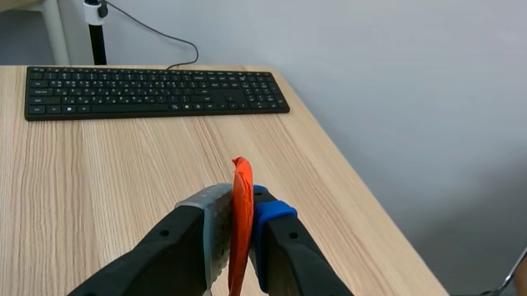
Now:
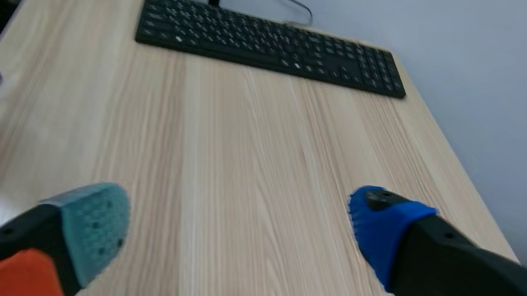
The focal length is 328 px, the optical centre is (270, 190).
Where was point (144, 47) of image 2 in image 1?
[37, 124]
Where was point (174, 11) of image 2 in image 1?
[60, 82]
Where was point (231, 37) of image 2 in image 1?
[120, 95]
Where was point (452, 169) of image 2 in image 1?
[337, 164]
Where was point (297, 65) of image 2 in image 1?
[186, 106]
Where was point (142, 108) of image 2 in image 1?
[47, 185]
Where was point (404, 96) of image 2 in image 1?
[288, 110]
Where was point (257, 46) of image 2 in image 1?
[146, 97]
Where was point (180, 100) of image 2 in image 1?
[82, 167]
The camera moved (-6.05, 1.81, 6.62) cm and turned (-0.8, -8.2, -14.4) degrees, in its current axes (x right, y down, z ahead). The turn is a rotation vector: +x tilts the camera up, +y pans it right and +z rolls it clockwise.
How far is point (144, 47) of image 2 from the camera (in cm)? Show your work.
Same point in image 1: (37, 124)
Lens distortion: small
With the camera's turn undone = (37, 124) rotated by (0.8, 8.2, 14.4) degrees = (122, 79)
Disparity in y = 79 − 47 = 32 px
Pixels from centre = 79 − 190 = -111 px
Depth = (focal length × move down − pixels from centre × move ahead) ÷ disparity = (328 × 1.81 − (-111) × 6.62) ÷ 32 = (593.68 − (-734.82)) ÷ 32 = 1328.5 ÷ 32 = 41.5 cm
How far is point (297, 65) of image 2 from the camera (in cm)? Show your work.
Same point in image 1: (186, 106)
Lens distortion: small
With the camera's turn undone = (186, 106) rotated by (0.8, 8.2, 14.4) degrees = (257, 91)
Disparity in x = 257 − 297 = -40 px
Pixels from centre = 257 − 270 = -13 px
Depth = (focal length × move right − pixels from centre × move ahead) ÷ disparity = (328 × (-6.05) − (-13) × 6.62) ÷ (-40) = (-1984.4 − (-86.06)) ÷ (-40) = -1898.34 ÷ (-40) = 47.5 cm
